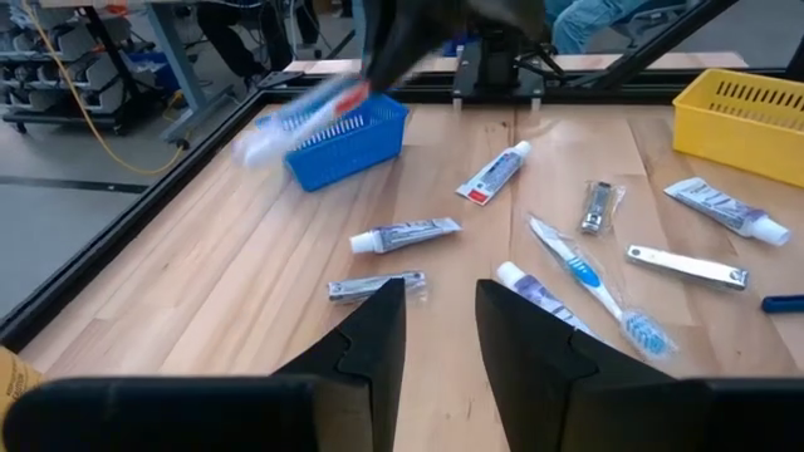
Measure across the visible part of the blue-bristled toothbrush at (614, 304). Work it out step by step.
True size: about 15.7 cm
Edge pixels: (530, 220), (666, 356)
Apparent size = sqrt((666 - 530)^2 + (356 - 220)^2) = 192 px
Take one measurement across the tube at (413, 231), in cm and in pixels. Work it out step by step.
True size: about 9.7 cm
Edge pixels: (352, 247), (454, 221)
Apparent size = sqrt((454 - 352)^2 + (247 - 221)^2) = 105 px
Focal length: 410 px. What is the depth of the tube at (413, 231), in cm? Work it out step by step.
Depth = focal length * true size / apparent size = 410 * 9.7 / 105 = 37.9 cm
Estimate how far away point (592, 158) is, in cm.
45.5
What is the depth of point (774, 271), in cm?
31.8
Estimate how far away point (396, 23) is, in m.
0.29
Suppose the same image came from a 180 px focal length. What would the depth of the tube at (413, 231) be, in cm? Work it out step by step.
Depth = focal length * true size / apparent size = 180 * 9.7 / 105 = 16.6 cm
